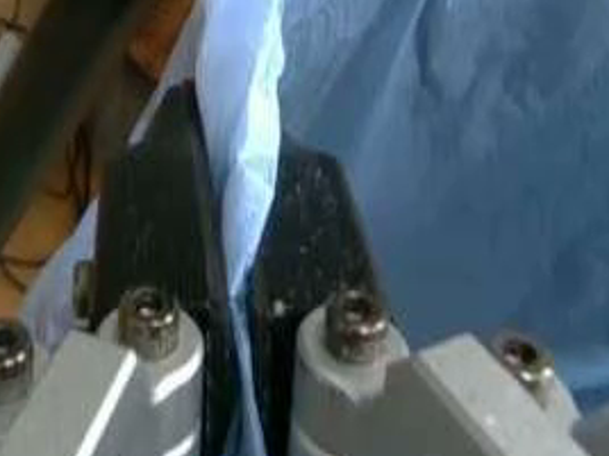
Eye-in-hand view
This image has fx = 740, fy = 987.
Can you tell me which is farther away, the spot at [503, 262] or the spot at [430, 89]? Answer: The spot at [503, 262]
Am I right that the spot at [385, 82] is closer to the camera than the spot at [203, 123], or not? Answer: No
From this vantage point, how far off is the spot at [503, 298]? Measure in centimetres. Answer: 25.0 cm
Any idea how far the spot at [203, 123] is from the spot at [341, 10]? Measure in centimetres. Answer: 7.7 cm
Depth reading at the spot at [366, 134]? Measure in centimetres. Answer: 21.0 cm
